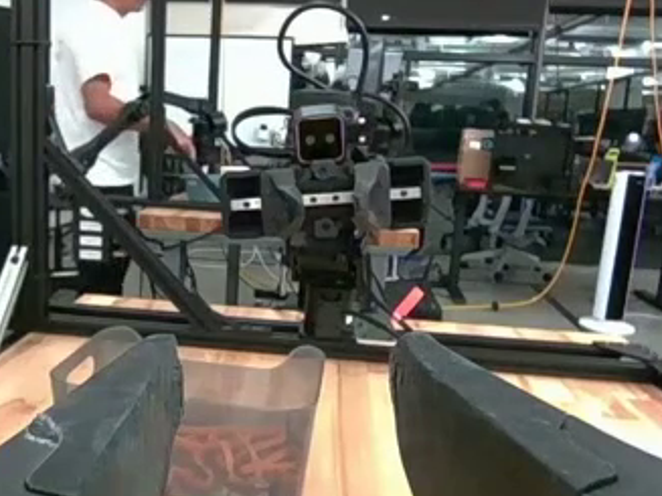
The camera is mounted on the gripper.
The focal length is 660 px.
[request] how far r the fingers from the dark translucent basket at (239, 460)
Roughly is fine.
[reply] 0.36 m
